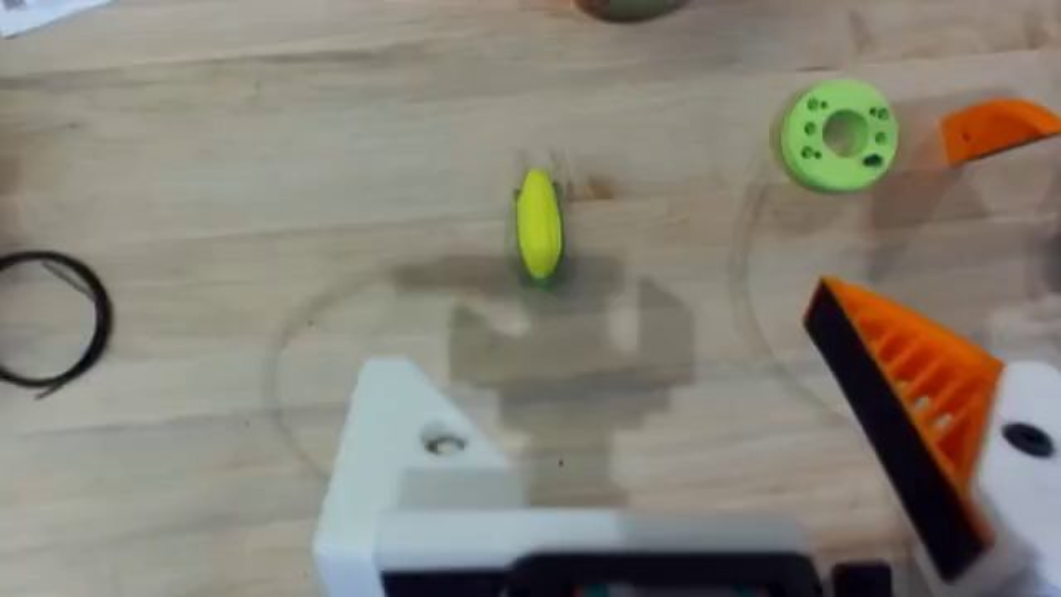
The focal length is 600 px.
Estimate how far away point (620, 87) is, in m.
0.512
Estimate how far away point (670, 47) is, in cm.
51.8
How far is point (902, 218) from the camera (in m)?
0.514
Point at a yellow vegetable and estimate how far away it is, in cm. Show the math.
Position in the image: (537, 228)
Edges: (516, 227), (564, 227)
Apparent size = 564 - 516 = 48 px
Real size ≈ 3.7 cm
Distance = focal length · real size / apparent size = 600 · 3.7 / 48 = 46.2 cm
